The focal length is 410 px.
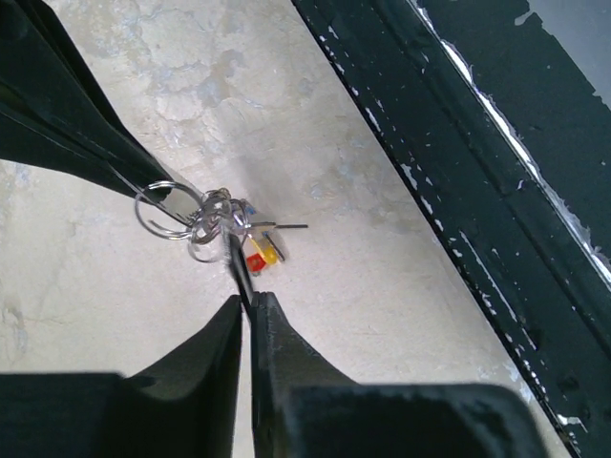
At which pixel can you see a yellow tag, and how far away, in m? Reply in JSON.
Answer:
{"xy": [271, 249], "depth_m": 0.291}

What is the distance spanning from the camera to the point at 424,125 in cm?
27.0

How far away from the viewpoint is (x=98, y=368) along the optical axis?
330 millimetres

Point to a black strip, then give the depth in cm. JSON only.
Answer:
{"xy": [532, 191], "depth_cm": 25.0}

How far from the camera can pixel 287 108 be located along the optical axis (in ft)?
0.979

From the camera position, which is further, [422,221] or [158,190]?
[422,221]

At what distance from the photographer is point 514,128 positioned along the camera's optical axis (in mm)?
254

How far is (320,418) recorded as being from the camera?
3.6cm

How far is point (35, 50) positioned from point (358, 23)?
23.6cm

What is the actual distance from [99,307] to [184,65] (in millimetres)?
213

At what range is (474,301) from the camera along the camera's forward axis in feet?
0.856

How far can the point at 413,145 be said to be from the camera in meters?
0.271

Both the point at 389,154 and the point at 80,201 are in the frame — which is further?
the point at 80,201

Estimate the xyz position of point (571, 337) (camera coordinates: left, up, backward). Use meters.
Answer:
(-0.151, -0.062, -0.244)

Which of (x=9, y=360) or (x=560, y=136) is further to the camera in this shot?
(x=9, y=360)

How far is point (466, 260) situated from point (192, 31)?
267mm

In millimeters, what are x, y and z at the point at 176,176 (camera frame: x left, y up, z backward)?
(103, 42, -318)

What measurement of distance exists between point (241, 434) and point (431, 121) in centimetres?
25.4

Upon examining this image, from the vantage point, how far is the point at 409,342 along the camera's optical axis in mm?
269
